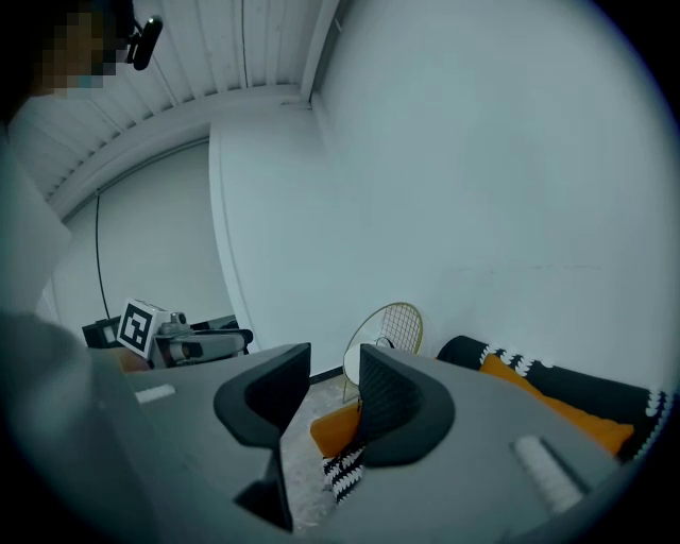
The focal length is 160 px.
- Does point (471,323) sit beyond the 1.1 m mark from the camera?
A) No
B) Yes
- A
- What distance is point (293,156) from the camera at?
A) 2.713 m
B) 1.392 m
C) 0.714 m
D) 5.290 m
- B
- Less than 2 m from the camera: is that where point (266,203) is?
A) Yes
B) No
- A
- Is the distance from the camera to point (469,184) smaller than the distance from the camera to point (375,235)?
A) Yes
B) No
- A
